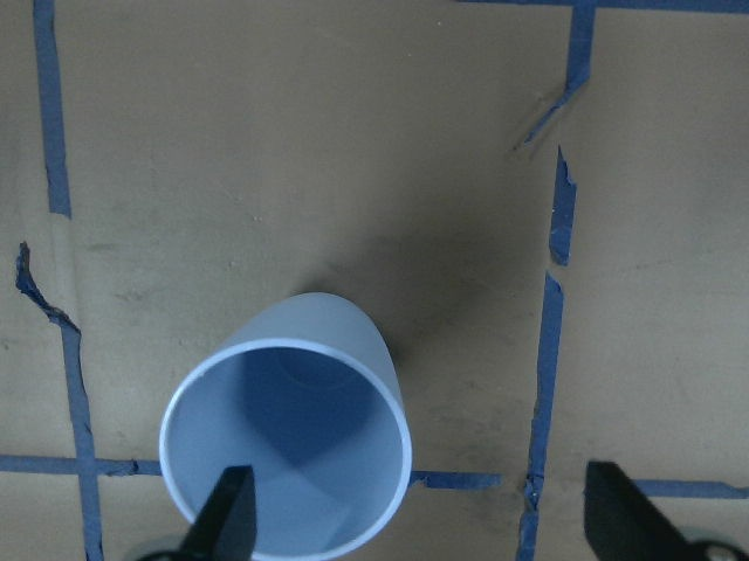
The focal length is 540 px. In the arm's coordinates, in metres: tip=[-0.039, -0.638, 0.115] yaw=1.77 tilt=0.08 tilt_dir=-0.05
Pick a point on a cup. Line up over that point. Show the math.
Cup: pixel (288, 437)
Spot straight below the gripper: (416, 464)
Offset right in the image ≈ -0.053 m
Offset up in the image ≈ -0.022 m, after correcting for the viewing angle (in raw pixels, the point is above the landing spot)
Image right, in the arm's axes = (cos(yaw), sin(yaw)) = (cos(1.77), sin(1.77)) = (-0.198, 0.980)
Image up, in the arm's axes = (-sin(yaw), cos(yaw)) = (-0.980, -0.198)
Move = offset right × image right + offset up × image up = -0.053 × (-0.198, 0.980) + (-0.022) × (-0.980, -0.198) = (0.032, -0.048) m
Goal = tip + move = (-0.039, -0.638) + (0.032, -0.048) = (-0.007, -0.686) m
Distance to move = √(0.032² + (-0.048)²) = 0.058 m
Lined up to begin with (within 0.02 m)? 0.058 ≥ 0.02, so no
